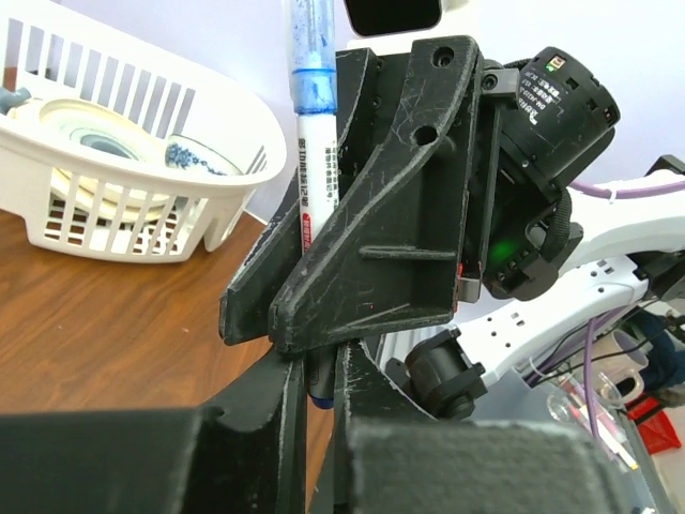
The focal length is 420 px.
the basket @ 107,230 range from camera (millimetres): 472
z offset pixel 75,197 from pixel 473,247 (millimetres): 241
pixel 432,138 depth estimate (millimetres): 134
